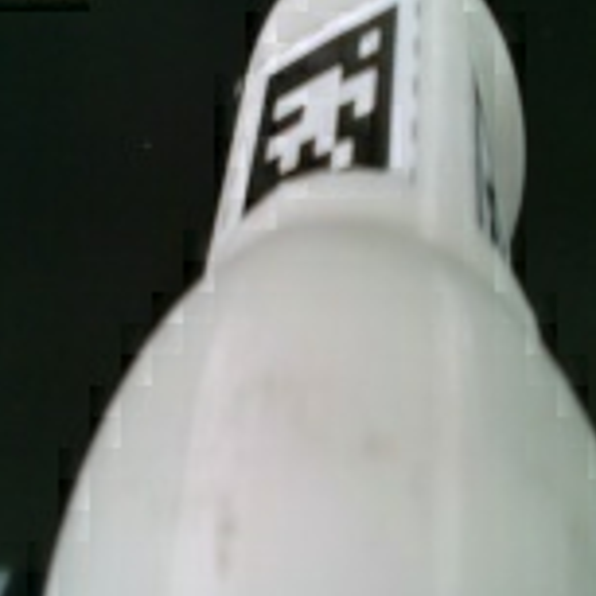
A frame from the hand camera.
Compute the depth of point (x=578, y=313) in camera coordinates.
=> Around 0.118 meters.
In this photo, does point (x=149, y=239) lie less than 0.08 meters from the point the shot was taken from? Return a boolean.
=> False
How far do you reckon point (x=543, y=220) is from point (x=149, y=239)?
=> Around 0.080 meters.
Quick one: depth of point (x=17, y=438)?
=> Around 0.110 meters.
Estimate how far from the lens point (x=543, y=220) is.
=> Around 0.126 meters.
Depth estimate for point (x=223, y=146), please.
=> Around 0.135 meters.
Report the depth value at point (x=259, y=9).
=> Around 0.150 meters.
